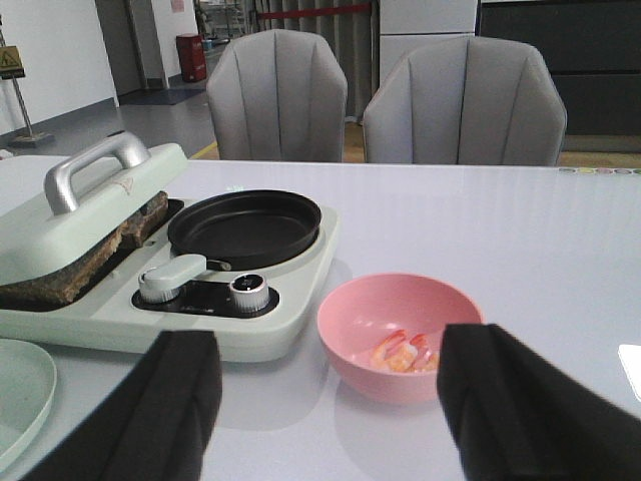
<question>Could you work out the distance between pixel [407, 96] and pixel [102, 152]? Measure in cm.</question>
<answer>95.2</answer>
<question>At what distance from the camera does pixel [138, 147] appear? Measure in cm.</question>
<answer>53.2</answer>
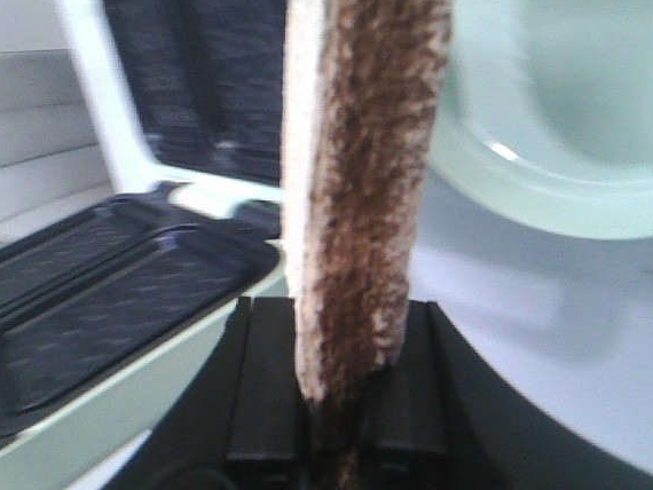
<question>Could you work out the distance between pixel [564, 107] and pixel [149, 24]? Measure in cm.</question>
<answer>27.1</answer>
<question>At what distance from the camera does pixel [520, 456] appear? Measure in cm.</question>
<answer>7.0</answer>
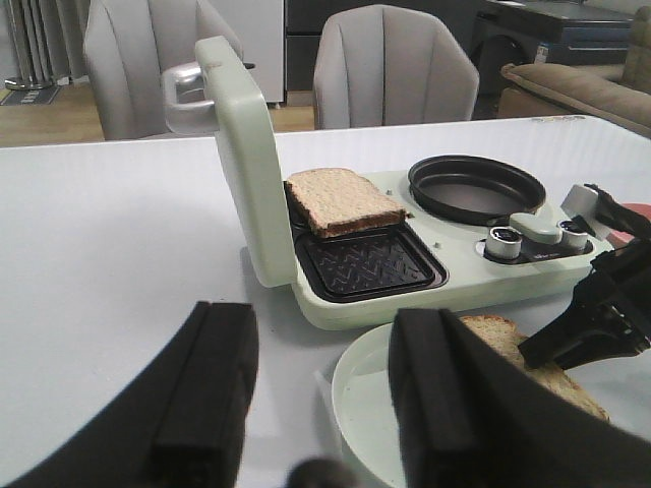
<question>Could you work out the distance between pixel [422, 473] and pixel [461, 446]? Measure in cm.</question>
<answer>1.0</answer>
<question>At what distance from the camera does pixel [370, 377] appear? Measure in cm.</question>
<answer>43.5</answer>
